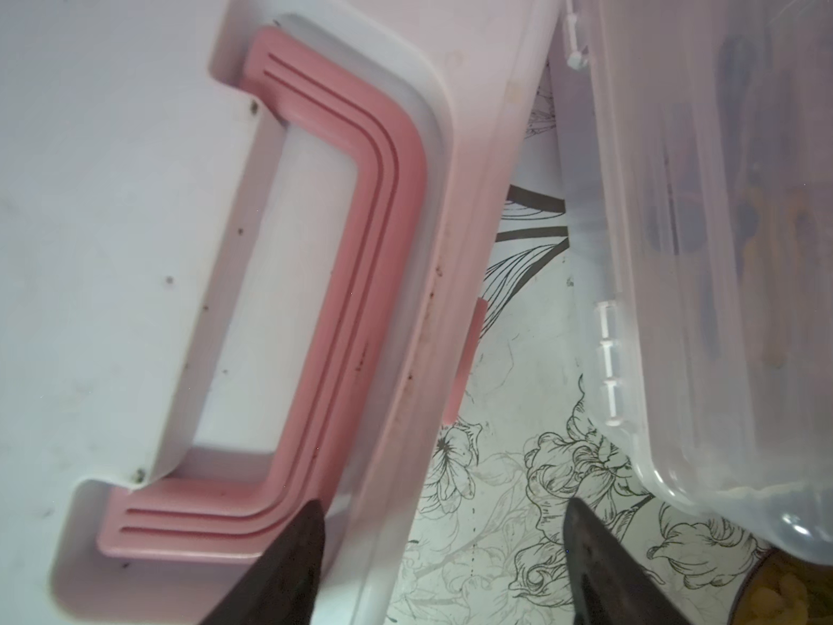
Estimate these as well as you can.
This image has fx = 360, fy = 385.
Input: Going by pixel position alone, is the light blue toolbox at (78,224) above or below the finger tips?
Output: Above
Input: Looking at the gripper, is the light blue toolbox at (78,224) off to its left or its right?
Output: Left
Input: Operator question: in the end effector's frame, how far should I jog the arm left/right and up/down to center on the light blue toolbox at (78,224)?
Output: 8.6cm to the left, 6.8cm up
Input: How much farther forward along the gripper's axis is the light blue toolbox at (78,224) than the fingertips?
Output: ~2.0cm
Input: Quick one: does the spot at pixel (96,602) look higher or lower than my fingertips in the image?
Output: Lower
